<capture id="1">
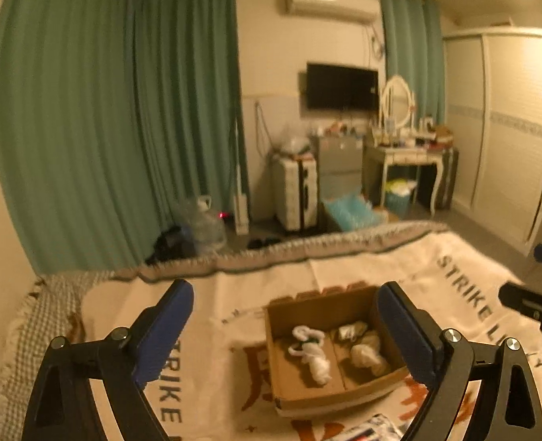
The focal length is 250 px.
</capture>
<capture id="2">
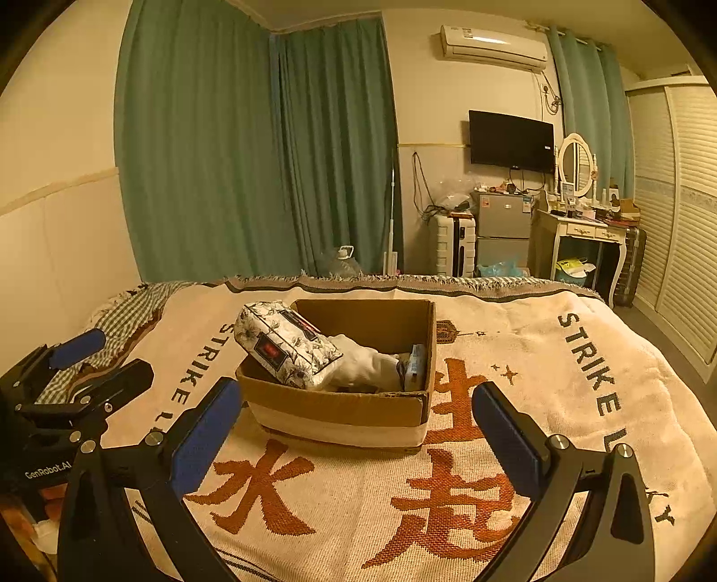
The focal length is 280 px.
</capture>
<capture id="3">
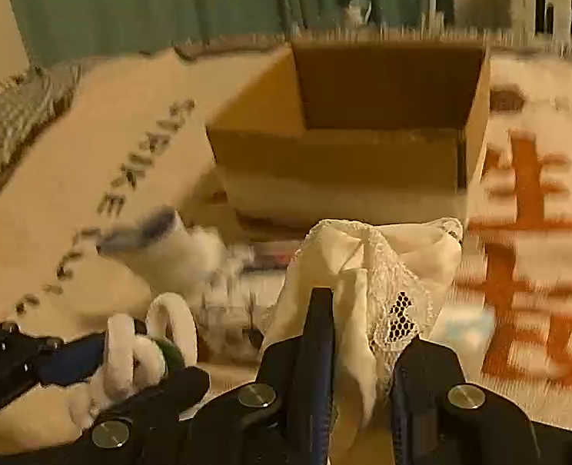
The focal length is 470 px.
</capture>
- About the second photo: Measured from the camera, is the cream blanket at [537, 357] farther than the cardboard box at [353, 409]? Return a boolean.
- True
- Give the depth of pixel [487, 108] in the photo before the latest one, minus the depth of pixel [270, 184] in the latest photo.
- 1.16 m.
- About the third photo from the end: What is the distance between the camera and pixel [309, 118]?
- 2.02 m.
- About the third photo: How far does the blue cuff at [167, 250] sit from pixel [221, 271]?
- 0.04 m.
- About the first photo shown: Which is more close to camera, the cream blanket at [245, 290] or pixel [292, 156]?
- The cream blanket at [245, 290].
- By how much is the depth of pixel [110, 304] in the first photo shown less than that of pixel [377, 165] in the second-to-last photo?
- 1.51 m.
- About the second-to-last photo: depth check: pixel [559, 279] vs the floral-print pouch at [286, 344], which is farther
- Pixel [559, 279].
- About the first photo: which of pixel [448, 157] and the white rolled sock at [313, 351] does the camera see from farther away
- Pixel [448, 157].
